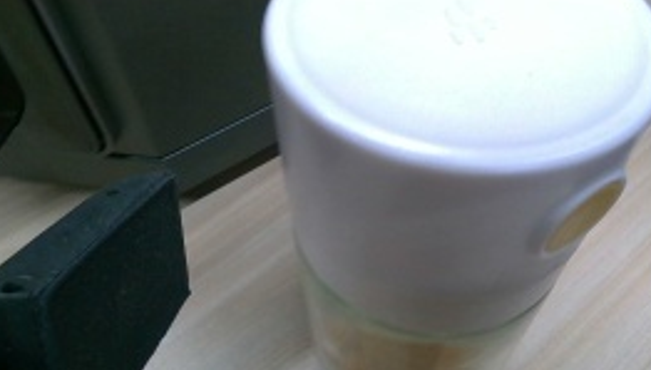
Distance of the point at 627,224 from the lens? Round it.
24 centimetres.

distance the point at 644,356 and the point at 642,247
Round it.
5 centimetres.

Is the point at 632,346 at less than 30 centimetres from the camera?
Yes.

